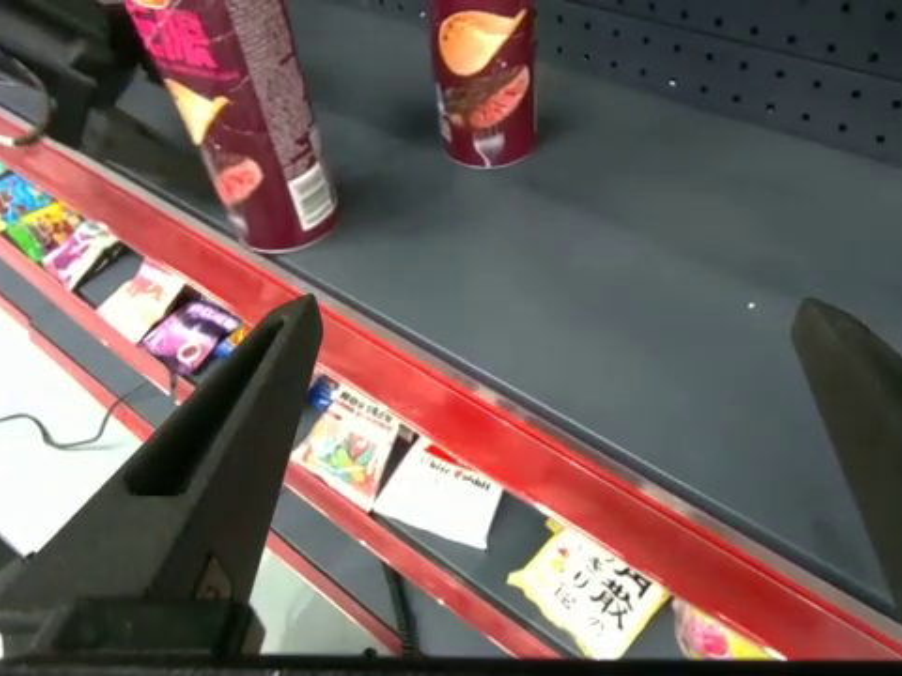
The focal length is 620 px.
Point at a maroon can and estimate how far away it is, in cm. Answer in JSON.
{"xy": [218, 40], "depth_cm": 26.0}
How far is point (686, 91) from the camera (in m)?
0.46
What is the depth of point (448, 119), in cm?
39.7
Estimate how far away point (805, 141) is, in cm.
43.4
